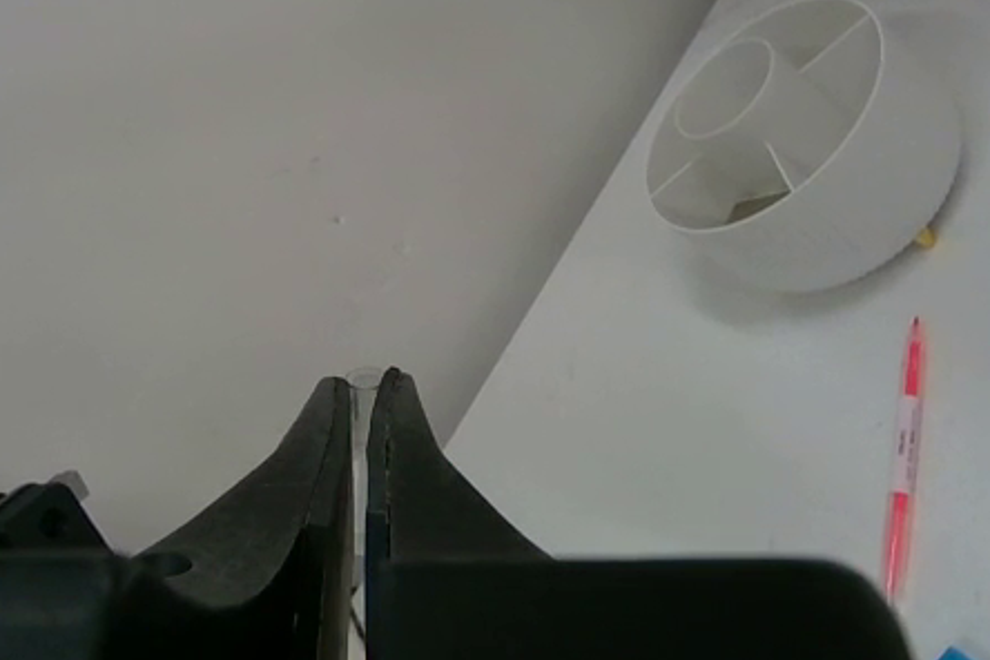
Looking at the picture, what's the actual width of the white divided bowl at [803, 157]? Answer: Around 0.133 meters, I'd say.
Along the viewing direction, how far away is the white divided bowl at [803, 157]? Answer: 0.445 meters, roughly.
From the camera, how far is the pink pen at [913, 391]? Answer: It's about 0.419 meters away.
